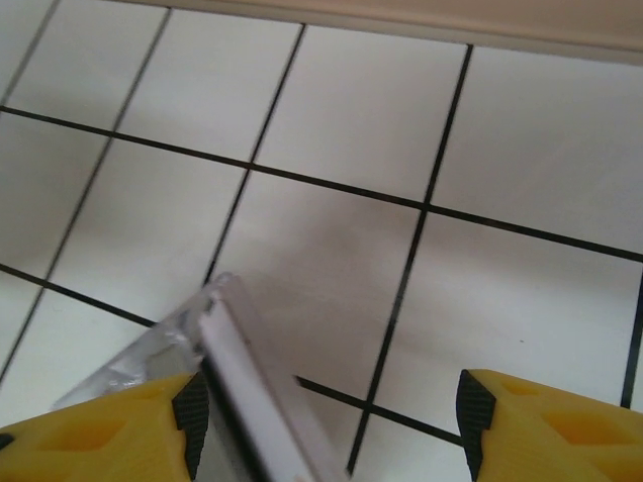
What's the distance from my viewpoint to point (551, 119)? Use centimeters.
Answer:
Somewhere near 20.0 cm.
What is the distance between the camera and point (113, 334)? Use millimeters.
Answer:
Its depth is about 217 mm.
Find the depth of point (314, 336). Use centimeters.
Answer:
It's 19.6 cm away.
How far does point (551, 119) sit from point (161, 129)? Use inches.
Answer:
Straight line: 8.7 in.
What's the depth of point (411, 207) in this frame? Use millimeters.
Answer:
Close to 203 mm.
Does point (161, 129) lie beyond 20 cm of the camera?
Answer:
Yes
